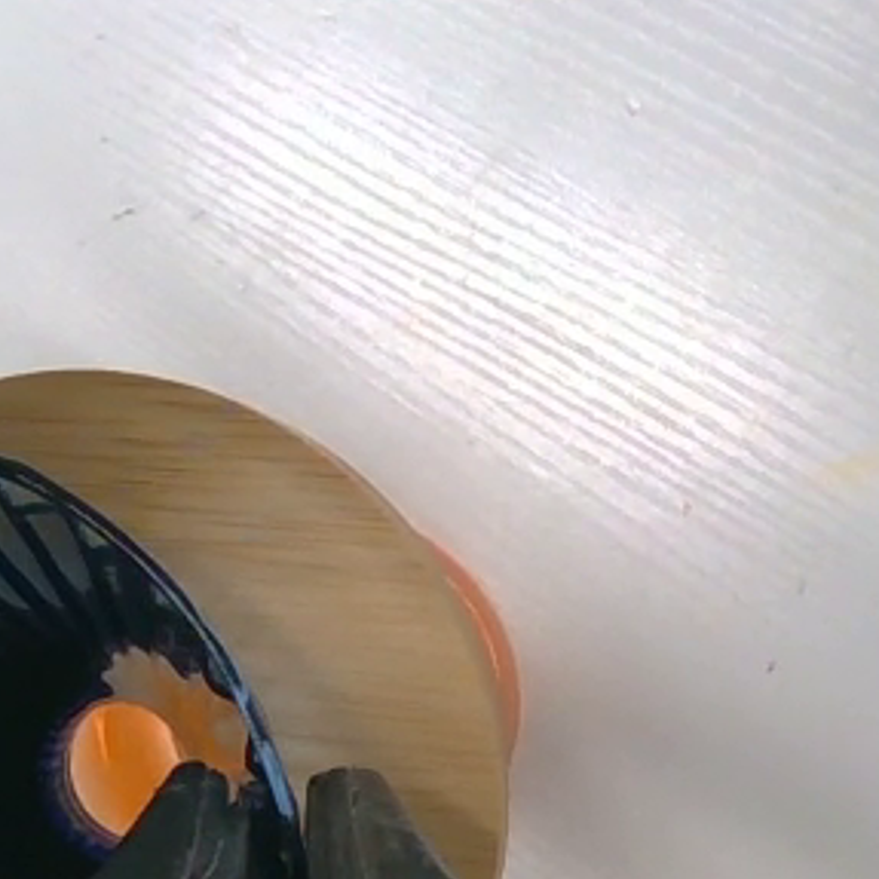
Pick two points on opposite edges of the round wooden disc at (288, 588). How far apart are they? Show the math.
Actual size ≈ 8.2 cm
Edges: (82, 372), (507, 817)
Apparent size = sqrt((507 - 82)^2 + (817 - 372)^2) = 615 px
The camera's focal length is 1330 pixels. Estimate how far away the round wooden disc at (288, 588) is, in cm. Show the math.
Depth = focal length * actual size / apparent size = 1330 * 8.2 / 615 = 17.7 cm
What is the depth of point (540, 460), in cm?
30.6
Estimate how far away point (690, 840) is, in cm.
30.3
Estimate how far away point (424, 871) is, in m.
0.11
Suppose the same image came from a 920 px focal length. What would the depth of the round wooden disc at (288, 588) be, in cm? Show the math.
Depth = focal length * actual size / apparent size = 920 * 8.2 / 615 = 12.3 cm
